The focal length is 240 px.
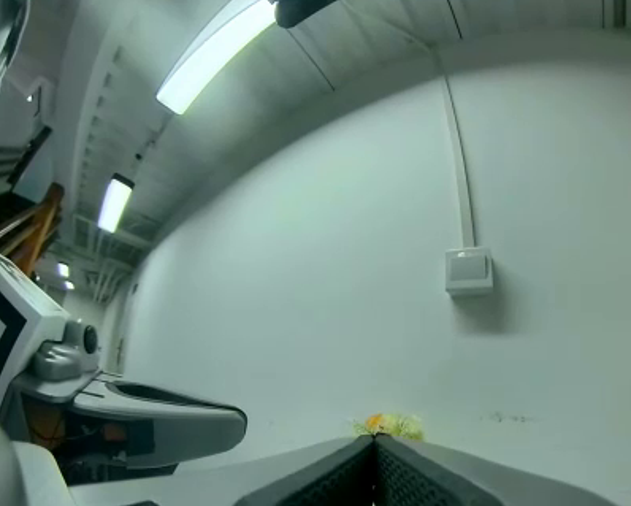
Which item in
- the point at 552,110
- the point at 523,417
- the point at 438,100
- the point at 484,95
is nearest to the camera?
the point at 523,417

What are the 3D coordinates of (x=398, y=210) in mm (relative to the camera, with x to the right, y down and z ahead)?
(196, -109, 567)

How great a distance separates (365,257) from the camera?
570 millimetres

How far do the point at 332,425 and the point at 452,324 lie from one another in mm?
338

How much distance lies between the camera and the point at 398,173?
2.034 feet

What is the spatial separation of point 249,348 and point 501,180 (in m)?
0.819

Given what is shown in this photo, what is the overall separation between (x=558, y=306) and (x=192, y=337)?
1270mm

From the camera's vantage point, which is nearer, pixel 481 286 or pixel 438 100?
pixel 481 286

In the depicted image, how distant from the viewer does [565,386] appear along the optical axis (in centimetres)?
19.9

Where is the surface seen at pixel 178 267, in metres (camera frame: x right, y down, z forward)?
(-0.869, 0.064, 1.514)

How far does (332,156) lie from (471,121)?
46.8cm

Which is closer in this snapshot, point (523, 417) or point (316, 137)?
point (523, 417)

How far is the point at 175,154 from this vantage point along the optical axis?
71.68 inches

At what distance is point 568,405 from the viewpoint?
18.2cm

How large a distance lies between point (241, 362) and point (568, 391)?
83.3cm

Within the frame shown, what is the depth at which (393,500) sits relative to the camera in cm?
6.1

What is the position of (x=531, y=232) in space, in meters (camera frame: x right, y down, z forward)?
(0.390, -0.058, 0.337)

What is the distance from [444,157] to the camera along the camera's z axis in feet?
1.792

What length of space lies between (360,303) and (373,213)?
24.0cm

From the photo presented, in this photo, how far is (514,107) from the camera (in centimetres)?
47.5

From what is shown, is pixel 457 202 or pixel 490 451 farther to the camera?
pixel 457 202

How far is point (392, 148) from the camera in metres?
0.683

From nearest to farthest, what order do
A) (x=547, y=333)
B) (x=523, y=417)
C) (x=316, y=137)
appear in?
(x=523, y=417)
(x=547, y=333)
(x=316, y=137)
